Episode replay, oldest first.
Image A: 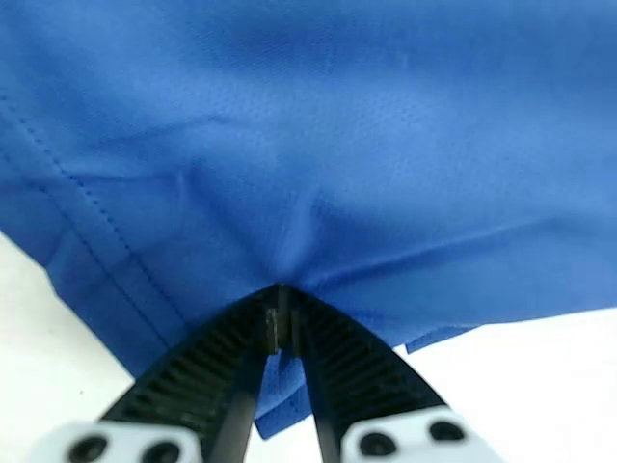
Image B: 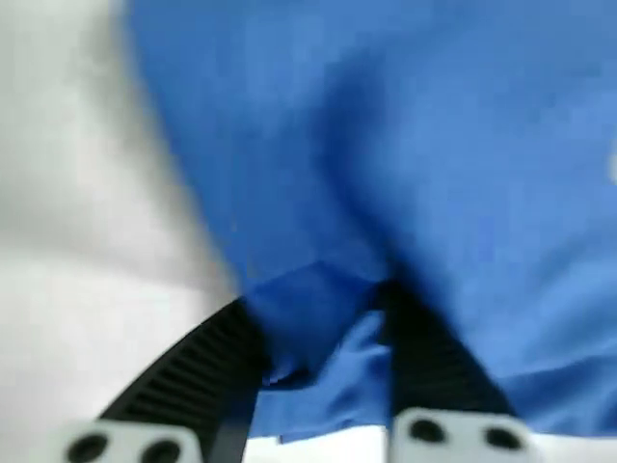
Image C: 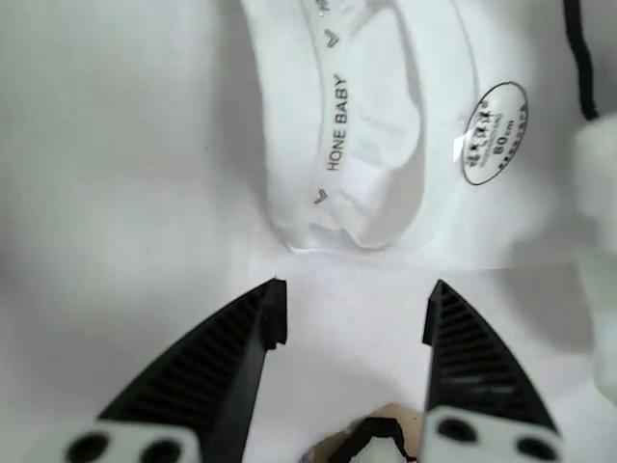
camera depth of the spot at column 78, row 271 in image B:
109 mm
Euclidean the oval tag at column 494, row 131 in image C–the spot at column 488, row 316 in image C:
73 mm
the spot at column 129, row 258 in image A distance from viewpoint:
118 mm
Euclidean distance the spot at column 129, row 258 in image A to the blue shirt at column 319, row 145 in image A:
59 mm
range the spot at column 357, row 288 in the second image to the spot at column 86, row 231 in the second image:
77 mm
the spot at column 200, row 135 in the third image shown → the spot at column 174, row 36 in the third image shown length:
32 mm
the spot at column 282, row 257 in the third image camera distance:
169 mm
